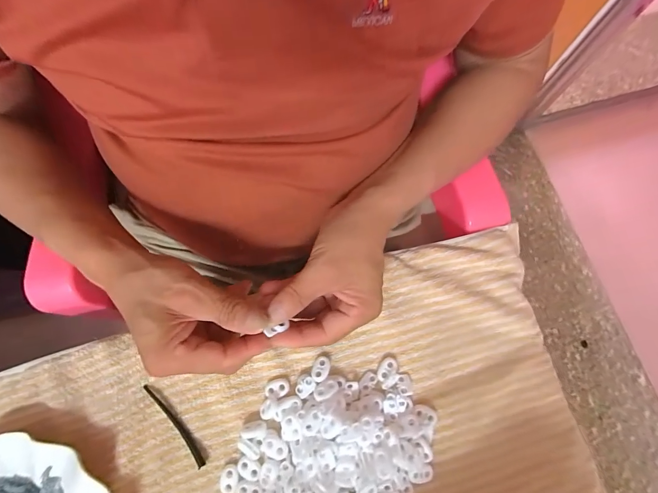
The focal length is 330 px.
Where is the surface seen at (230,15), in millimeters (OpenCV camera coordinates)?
(-56, -132, 187)

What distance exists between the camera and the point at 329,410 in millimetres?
270

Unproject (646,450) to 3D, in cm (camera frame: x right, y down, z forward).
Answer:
(72.0, 46.4, 74.3)

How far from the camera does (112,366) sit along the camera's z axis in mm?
301

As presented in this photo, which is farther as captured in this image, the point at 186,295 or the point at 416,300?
the point at 416,300

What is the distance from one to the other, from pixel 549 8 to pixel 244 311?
0.342 metres

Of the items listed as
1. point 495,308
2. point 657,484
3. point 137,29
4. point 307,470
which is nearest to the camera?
point 137,29

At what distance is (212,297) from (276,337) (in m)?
0.058

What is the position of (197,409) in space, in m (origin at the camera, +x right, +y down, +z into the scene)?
(-0.118, 0.147, 0.293)

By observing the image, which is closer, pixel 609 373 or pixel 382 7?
pixel 382 7

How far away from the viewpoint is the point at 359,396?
0.292m

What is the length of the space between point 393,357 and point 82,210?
0.292m

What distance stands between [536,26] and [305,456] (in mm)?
400

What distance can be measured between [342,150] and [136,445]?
309 millimetres

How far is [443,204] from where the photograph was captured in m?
0.368

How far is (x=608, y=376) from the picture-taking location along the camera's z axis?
782 millimetres

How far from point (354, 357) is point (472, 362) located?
0.355 ft

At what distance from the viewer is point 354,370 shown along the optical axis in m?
0.302

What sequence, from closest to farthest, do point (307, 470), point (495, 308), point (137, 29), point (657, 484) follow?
point (137, 29) < point (307, 470) < point (495, 308) < point (657, 484)

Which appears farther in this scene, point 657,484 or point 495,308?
point 657,484

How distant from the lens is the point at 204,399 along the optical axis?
0.970 ft

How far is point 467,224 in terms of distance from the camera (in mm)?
338

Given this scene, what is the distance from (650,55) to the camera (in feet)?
3.001
